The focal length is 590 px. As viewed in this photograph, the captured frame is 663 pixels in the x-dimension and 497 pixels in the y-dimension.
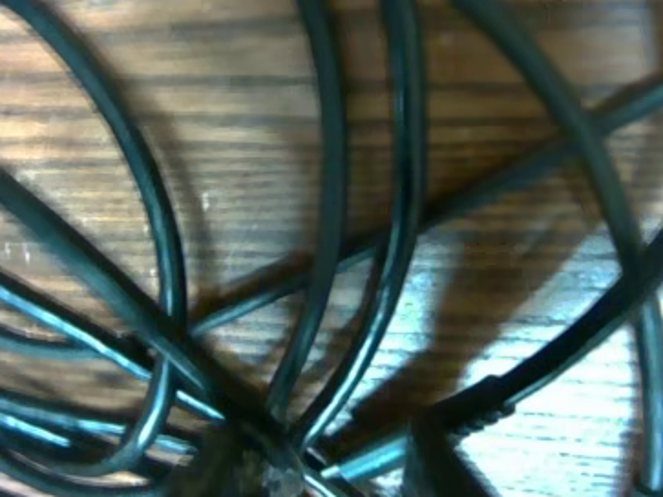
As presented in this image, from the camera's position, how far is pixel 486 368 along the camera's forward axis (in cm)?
10.6

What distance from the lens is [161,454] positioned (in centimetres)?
12.7

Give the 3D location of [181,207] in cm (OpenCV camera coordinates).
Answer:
(-2.7, -0.7, 10.6)

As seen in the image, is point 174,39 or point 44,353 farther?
point 44,353

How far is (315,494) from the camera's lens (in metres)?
0.13

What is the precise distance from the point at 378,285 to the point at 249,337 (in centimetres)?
3.0

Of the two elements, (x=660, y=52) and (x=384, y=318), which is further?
(x=384, y=318)

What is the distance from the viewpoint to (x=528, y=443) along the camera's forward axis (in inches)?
4.39

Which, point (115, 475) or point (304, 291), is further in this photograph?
point (115, 475)

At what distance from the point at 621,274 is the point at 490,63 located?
0.04m

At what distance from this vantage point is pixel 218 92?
0.10 meters

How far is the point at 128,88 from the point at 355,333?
57 millimetres

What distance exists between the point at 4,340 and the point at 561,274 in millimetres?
111

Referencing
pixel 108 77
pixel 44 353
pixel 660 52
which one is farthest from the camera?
pixel 44 353

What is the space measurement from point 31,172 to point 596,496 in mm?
123

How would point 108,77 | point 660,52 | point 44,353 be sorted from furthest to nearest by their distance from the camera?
point 44,353
point 108,77
point 660,52

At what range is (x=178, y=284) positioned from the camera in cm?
11.0

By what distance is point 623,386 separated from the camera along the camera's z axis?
0.10m

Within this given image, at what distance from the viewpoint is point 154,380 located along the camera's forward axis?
0.11m

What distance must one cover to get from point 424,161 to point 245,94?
3.1 centimetres

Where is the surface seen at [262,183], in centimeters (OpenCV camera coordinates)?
(-1.2, -1.1, 10.1)

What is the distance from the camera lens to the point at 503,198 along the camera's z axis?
0.09 metres

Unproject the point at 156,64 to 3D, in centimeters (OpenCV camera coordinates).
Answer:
(-2.9, -3.0, 9.6)
